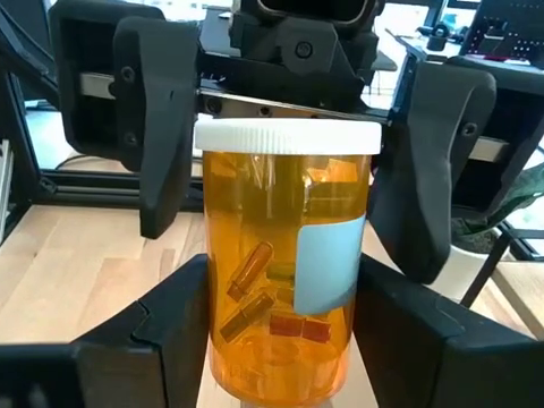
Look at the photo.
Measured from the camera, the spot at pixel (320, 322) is 87 millimetres away.
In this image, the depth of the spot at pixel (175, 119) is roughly 111 millimetres.
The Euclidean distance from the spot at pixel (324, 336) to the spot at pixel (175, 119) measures 75 millimetres.
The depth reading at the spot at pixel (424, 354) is 66 millimetres.
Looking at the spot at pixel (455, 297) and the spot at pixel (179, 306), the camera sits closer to the spot at pixel (179, 306).
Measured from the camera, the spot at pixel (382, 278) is 88 millimetres away.
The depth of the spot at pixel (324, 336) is 88 millimetres.
